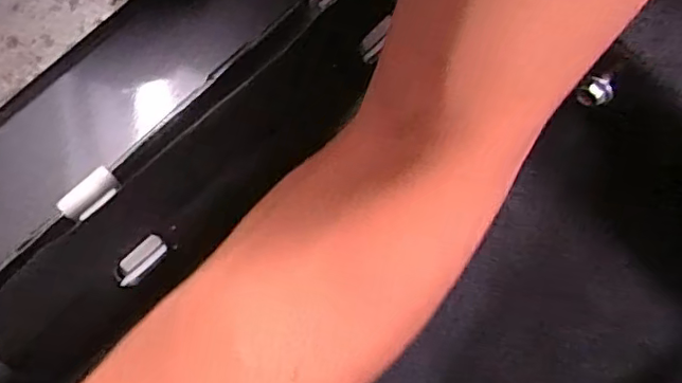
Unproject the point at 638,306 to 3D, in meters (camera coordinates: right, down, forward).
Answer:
(0.148, 0.057, 0.329)

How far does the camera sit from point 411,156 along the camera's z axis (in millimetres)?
203

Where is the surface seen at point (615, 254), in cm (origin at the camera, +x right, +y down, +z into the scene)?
(14.3, 3.2, 34.2)

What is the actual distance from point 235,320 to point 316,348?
0.027 metres

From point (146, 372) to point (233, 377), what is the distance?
1.21 inches

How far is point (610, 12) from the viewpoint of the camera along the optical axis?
0.195m

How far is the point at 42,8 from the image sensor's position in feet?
2.080

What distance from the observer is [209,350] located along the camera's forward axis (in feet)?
0.608

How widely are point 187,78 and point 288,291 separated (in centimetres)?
16.4

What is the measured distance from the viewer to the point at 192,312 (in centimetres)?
19.9

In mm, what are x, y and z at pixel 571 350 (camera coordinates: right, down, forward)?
(119, 83, 340)

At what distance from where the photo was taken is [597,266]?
344 millimetres

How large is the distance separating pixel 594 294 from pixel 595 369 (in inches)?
1.50

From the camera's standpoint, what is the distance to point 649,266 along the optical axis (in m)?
0.329

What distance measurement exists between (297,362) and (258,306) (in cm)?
2.0

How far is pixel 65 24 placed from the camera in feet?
2.083

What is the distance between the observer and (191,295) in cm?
20.6
